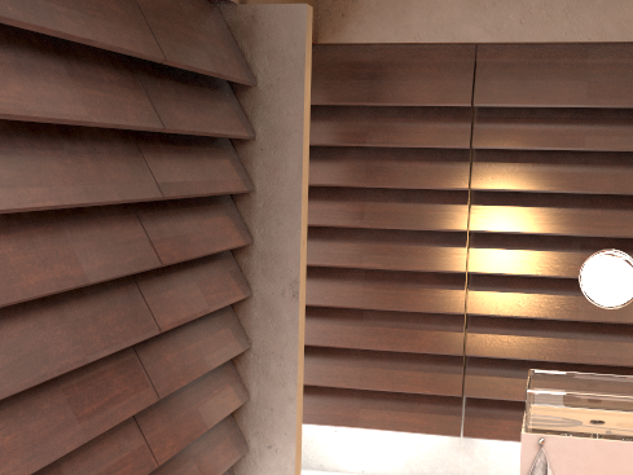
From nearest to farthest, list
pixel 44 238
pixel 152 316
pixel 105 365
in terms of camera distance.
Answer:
1. pixel 44 238
2. pixel 105 365
3. pixel 152 316

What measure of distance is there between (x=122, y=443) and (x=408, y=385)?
8.14 ft

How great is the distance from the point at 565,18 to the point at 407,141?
2.90 feet

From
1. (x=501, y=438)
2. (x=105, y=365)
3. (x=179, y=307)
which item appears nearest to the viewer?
(x=105, y=365)

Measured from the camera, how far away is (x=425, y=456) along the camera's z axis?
5539 millimetres

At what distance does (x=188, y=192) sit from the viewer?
339 centimetres

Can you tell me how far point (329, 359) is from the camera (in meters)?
5.49

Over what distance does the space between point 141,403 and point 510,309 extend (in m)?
2.55

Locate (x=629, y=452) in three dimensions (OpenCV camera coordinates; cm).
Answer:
(87, 60, 325)

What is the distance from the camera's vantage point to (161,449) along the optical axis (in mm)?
3281

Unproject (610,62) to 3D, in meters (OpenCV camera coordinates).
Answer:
(1.30, -0.78, 5.19)

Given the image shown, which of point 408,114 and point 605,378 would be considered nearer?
point 605,378

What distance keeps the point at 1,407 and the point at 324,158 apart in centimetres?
317

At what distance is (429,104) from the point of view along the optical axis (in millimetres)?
5260

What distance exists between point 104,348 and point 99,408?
16cm

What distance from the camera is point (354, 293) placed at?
5.42 m

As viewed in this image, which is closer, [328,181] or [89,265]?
[89,265]

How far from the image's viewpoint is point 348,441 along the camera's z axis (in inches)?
221

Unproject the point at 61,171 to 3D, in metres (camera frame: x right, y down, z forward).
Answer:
(-0.58, -0.15, 2.60)

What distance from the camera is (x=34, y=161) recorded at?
2.49m

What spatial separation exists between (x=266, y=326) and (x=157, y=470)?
87cm

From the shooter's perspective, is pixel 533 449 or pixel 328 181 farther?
pixel 328 181

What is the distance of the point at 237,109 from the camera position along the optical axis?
4047 millimetres
